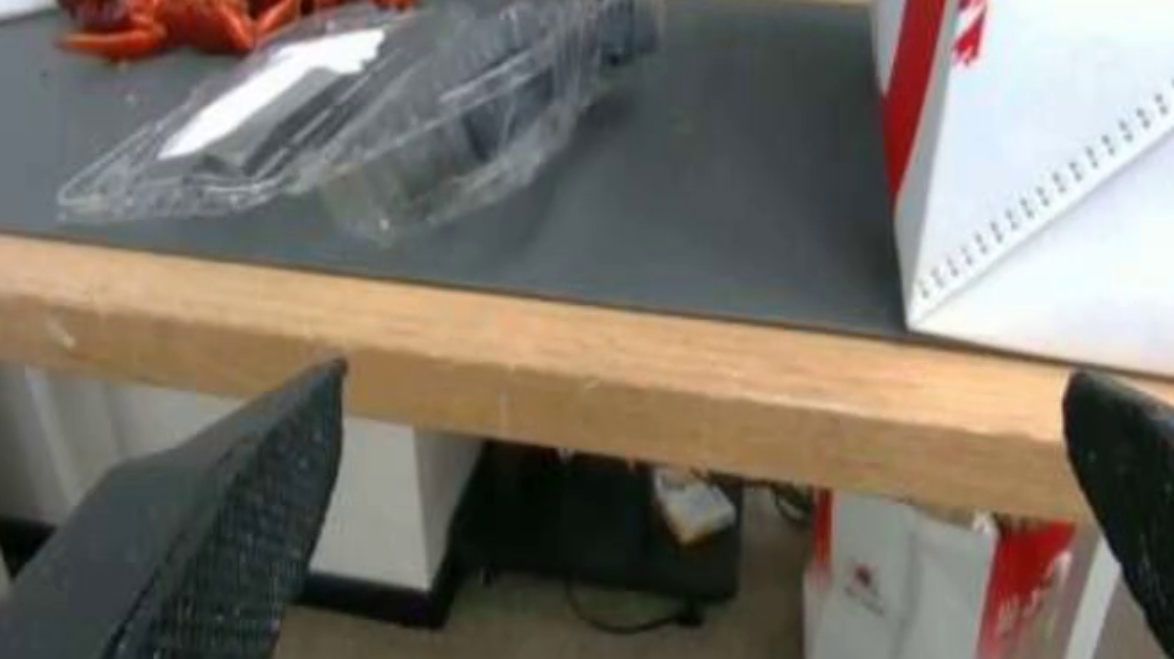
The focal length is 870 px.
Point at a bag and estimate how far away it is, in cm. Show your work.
Location: (921, 604)
Edge pixels: (805, 620), (1018, 657)
Span in pixels = √((1018 - 805)² + (657 - 620)²) = 216 px
Actual span ≈ 26.1 cm
Depth = focal length · actual span / span in pixels = 870 · 26.1 / 216 = 105.1 cm
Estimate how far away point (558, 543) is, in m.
1.337
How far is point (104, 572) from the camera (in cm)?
7.6
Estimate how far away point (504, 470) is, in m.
1.439
